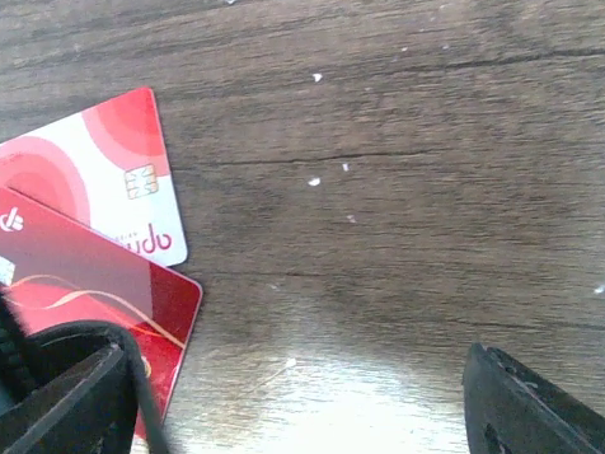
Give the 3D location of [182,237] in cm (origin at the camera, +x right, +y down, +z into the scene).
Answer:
(-3.5, 0.3, 14.4)

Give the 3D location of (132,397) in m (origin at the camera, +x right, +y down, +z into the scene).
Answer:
(-0.032, 0.032, 0.095)

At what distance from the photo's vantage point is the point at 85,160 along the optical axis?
15.4 centimetres

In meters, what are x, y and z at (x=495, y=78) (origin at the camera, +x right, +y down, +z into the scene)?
(0.045, -0.035, 0.114)

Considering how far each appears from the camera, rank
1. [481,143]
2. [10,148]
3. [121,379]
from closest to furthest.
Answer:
1. [121,379]
2. [481,143]
3. [10,148]

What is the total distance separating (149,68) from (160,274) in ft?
0.202

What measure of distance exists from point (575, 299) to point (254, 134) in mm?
88

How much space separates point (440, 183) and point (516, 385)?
2.17 inches

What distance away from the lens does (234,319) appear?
0.141 meters

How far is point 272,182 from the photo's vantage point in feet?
0.441

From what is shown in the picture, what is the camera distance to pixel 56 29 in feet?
0.510

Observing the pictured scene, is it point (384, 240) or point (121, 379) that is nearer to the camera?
point (121, 379)

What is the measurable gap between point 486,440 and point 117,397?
0.063m

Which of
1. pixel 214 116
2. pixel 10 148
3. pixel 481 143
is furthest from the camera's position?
pixel 10 148

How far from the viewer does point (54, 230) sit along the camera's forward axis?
159 mm

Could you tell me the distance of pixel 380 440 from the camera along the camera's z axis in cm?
13.0

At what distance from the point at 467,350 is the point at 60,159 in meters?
0.134

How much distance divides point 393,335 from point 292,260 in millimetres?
32

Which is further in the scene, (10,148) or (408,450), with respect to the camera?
(10,148)

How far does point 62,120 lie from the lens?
0.156 metres

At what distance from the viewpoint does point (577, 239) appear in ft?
0.366

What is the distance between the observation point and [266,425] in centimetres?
14.0

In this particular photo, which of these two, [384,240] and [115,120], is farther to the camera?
[115,120]
